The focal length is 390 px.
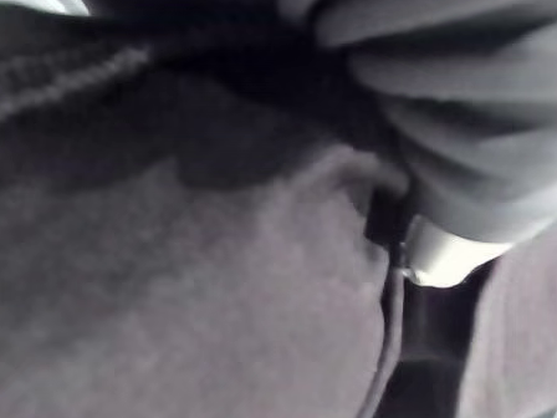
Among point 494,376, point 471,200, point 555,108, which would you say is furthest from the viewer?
point 494,376

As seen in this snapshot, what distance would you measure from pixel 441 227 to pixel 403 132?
0.081 feet

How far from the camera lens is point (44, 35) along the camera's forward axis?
0.07m

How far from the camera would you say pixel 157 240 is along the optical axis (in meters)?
0.07

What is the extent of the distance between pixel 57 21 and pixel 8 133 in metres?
0.02

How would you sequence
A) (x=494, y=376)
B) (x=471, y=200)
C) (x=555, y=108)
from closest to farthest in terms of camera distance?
(x=555, y=108)
(x=471, y=200)
(x=494, y=376)

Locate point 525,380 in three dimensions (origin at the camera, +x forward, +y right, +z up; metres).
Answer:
(0.150, 0.096, -0.066)

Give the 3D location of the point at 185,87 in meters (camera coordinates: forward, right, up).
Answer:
(0.079, -0.019, 0.025)

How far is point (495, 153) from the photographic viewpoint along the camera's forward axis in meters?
0.07

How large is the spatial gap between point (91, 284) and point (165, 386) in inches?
0.85

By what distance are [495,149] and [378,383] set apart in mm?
74

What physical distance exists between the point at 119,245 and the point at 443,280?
3.08 inches

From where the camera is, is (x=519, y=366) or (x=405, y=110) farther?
(x=519, y=366)

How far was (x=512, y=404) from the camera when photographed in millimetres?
147

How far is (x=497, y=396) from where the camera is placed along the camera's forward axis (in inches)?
5.48

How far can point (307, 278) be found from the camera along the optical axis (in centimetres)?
8.8

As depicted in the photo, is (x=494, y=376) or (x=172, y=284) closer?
(x=172, y=284)

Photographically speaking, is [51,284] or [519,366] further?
[519,366]

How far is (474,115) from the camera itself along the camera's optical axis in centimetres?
6.6

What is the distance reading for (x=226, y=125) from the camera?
0.08 meters

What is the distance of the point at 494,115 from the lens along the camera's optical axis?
0.209ft

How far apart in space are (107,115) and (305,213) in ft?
0.14

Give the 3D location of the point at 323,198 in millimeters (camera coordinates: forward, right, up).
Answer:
(87, 10, 2)
